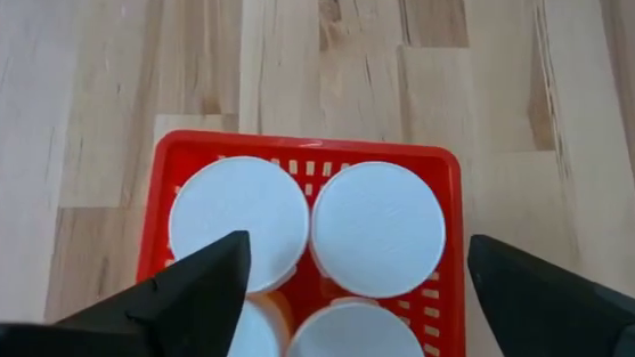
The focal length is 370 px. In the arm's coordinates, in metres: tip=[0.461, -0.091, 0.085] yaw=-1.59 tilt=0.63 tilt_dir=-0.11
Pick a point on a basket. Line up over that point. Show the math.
Basket: at (312, 157)
Spot straight below the gripper: (365, 254)
Gap right in the picture ≈ -0.017 m
Gap up in the picture ≈ 0.035 m
Picture right, in the arm's axes = (cos(yaw), sin(yaw)) = (cos(-1.59), sin(-1.59)) = (-0.019, -1.000)
Picture up, in the arm's axes = (-sin(yaw), cos(yaw)) = (1.000, -0.019)
Move = gap right * picture right + gap up * picture up = -0.017 * (-0.019, -1.000) + 0.035 * (1.000, -0.019) = (0.035, 0.016) m
Target = tip + move = (0.461, -0.091) + (0.035, 0.016) = (0.496, -0.075) m
Distance to move = sqrt(0.035^2 + 0.016^2) = 0.038 m
Lined up already (within 0.02 m)? 0.038 >= 0.02, so no
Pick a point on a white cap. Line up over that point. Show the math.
White cap: at (379, 226)
Spot straight below the gripper: (365, 254)
Gap right in the picture ≈ 0.004 m
Gap up in the picture ≈ 0.008 m
Picture right, in the arm's axes = (cos(yaw), sin(yaw)) = (cos(-1.59), sin(-1.59)) = (-0.019, -1.000)
Picture up, in the arm's axes = (-sin(yaw), cos(yaw)) = (1.000, -0.019)
Move = gap right * picture right + gap up * picture up = 0.004 * (-0.019, -1.000) + 0.008 * (1.000, -0.019) = (0.008, -0.004) m
Target = tip + move = (0.461, -0.091) + (0.008, -0.004) = (0.469, -0.095) m
Distance to move = sqrt(0.008^2 + (-0.004)^2) = 0.009 m
Lined up already (within 0.02 m)? 0.009 < 0.02, so yes
